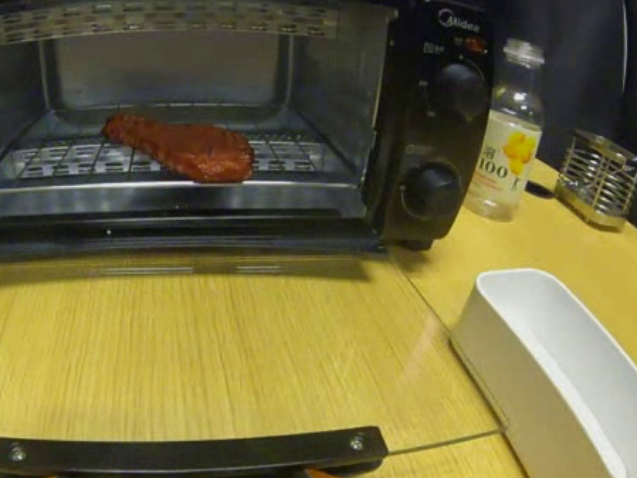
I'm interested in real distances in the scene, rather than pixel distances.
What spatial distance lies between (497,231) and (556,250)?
2.53 inches

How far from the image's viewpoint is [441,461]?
172 millimetres

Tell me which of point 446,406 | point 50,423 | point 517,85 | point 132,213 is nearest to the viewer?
point 50,423

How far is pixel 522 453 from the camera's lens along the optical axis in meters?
0.17

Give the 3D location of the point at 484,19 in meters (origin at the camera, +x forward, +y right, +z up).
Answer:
(0.216, 0.103, 0.139)

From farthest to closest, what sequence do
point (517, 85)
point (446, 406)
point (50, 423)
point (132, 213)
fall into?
1. point (517, 85)
2. point (132, 213)
3. point (446, 406)
4. point (50, 423)

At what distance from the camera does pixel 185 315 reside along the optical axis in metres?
0.22

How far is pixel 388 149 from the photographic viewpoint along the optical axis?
0.25 metres

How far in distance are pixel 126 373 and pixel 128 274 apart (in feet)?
0.27

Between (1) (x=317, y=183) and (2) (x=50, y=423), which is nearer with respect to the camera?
(2) (x=50, y=423)

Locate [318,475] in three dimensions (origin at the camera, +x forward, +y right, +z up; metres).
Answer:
(0.133, 0.005, -0.088)

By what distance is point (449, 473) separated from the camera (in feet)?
0.55

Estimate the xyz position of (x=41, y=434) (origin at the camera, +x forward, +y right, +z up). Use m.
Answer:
(0.140, -0.107, -0.089)

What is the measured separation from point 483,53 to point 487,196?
0.600 ft

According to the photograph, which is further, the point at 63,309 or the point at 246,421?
the point at 63,309

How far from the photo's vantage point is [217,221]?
0.26m

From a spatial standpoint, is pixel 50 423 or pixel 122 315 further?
pixel 122 315

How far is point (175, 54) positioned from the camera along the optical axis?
1.310ft

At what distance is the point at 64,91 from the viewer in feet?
1.20

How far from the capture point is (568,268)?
34.9 cm

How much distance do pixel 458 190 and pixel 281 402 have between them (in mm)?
173

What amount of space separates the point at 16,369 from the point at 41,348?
0.02m

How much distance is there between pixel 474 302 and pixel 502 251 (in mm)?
148
